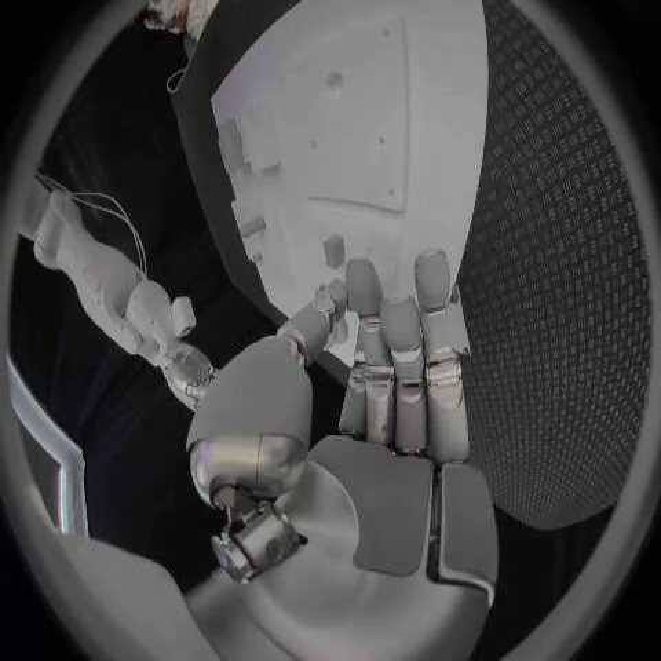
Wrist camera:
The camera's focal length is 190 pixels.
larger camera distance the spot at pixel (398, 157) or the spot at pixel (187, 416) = The spot at pixel (187, 416).
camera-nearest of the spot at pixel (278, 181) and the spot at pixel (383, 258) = The spot at pixel (383, 258).
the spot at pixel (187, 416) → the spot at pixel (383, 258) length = 108.1cm.
